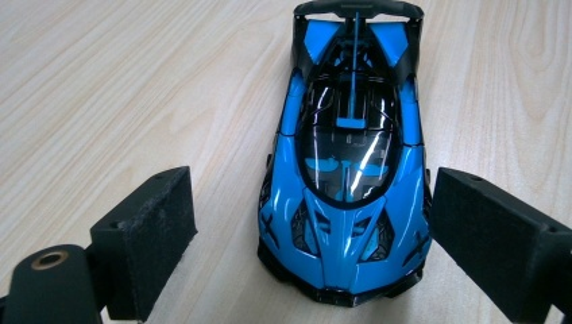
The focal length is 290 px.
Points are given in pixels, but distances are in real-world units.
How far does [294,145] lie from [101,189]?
0.345 feet

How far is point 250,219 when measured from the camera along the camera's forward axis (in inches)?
5.41

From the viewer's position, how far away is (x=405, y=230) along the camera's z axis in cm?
10.1

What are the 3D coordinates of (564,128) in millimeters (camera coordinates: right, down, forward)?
(142, -17, 148)

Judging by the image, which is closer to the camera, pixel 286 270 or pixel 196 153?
pixel 286 270

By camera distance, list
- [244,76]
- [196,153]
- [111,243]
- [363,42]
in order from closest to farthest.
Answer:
[111,243], [363,42], [196,153], [244,76]

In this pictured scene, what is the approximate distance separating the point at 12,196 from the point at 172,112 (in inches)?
3.64

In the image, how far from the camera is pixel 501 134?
14.9 centimetres

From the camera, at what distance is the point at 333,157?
0.123m

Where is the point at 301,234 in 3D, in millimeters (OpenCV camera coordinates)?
(6, 28, 114)

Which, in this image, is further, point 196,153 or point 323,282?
point 196,153

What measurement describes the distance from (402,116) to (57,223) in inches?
6.64

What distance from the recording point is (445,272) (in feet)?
0.392

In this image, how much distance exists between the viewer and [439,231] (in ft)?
0.305

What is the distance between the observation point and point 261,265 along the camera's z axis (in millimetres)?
127

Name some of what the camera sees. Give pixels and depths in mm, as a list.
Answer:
- blue toy car (347,168): 121 mm

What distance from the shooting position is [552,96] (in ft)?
0.520

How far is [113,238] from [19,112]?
18.6 centimetres
